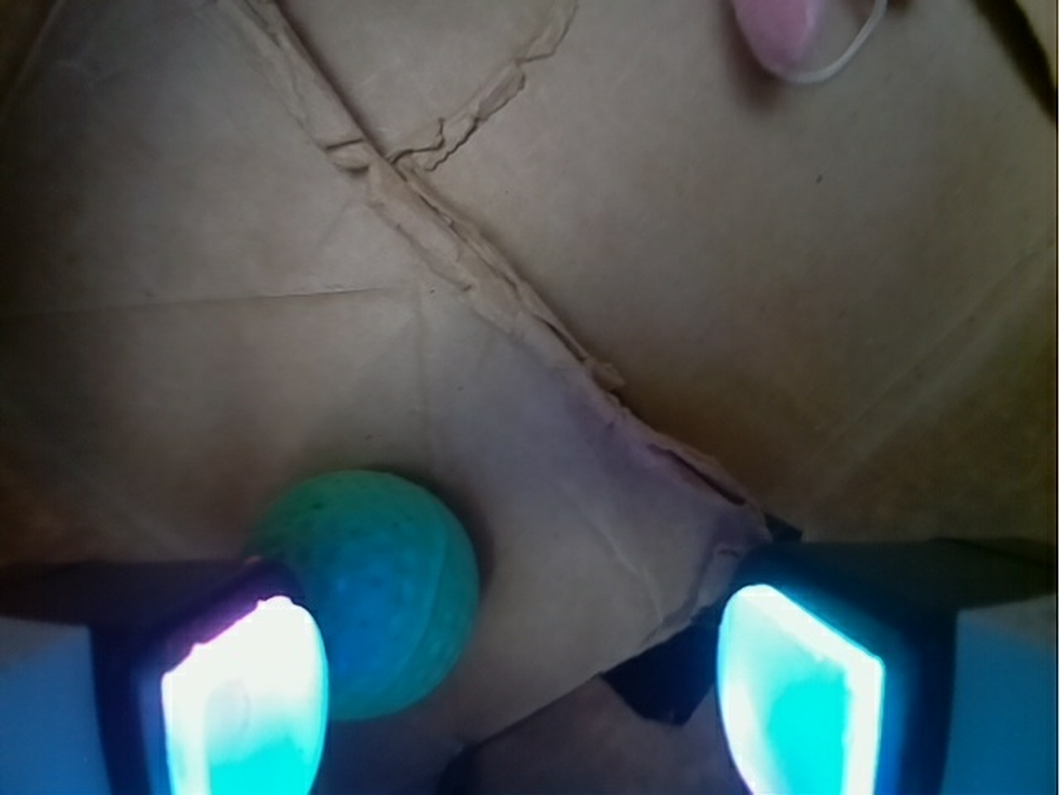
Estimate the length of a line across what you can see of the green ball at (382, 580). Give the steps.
Actual size ~ 2.8 cm
Opposite edges: (315, 614), (466, 538)
Apparent size = sqrt((466 - 315)**2 + (614 - 538)**2) = 169 px
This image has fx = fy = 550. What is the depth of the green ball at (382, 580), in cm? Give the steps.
Distance from the camera = focal length * actual size / apparent size = 550 * 2.8 / 169 = 9.1 cm
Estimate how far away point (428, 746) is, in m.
0.128
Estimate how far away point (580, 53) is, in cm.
9.3
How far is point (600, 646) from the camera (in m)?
0.119
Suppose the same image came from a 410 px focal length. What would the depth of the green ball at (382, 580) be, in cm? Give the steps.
Distance from the camera = focal length * actual size / apparent size = 410 * 2.8 / 169 = 6.8 cm
